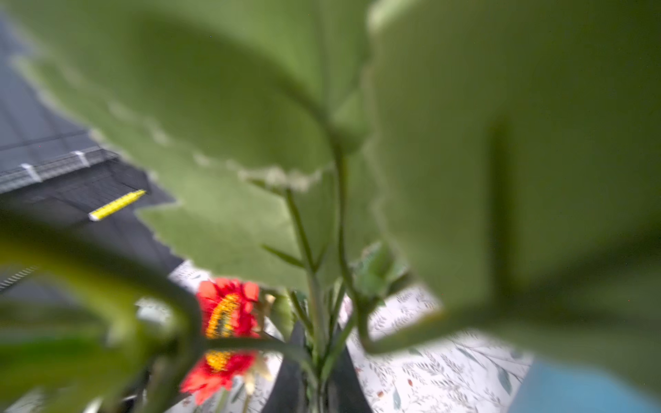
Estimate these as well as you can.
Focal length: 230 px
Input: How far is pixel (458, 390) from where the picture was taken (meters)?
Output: 0.347 meters
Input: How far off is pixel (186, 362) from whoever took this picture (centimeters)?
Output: 6.3 centimeters
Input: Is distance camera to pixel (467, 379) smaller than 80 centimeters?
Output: yes
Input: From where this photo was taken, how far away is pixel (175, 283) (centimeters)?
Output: 6.1 centimeters
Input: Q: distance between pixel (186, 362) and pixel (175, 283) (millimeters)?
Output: 21 millimeters
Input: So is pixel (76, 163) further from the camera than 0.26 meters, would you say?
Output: yes
